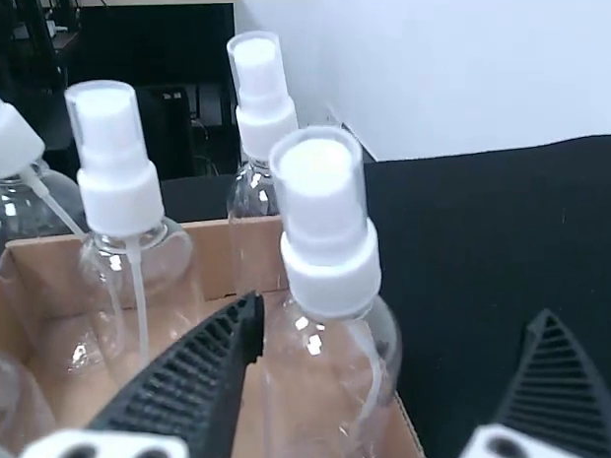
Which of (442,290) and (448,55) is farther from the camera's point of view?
(448,55)

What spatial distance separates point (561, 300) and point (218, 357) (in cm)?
25.4

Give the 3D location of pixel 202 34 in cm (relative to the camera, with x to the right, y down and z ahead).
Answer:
(-34.9, -65.9, 151.7)

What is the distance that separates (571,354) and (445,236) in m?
0.24

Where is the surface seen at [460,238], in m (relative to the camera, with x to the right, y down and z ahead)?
(0.111, 0.007, 0.323)

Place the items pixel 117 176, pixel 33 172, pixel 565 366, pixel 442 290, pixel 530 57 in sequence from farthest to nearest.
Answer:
1. pixel 530 57
2. pixel 442 290
3. pixel 33 172
4. pixel 117 176
5. pixel 565 366

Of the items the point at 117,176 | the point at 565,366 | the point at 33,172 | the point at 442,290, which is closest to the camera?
the point at 565,366

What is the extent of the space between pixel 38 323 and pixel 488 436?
0.24 meters

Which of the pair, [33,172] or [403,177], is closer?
[33,172]

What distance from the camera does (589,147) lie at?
1.469ft

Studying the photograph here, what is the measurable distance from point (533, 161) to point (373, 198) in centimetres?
17.8

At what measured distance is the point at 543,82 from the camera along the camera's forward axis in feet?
2.02

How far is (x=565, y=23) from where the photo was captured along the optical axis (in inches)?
22.07

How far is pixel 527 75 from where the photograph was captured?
2.102 ft

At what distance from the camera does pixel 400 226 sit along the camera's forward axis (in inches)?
12.99

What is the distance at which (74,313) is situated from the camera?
243mm

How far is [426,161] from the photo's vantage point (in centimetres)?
41.0

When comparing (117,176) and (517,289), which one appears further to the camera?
(517,289)

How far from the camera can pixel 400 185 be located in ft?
1.23

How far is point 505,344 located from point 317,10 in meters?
1.29

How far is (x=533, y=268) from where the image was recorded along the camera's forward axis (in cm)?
30.3

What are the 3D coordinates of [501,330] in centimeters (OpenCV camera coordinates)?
(11.2, 5.8, 25.8)

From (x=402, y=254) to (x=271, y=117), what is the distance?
0.17m
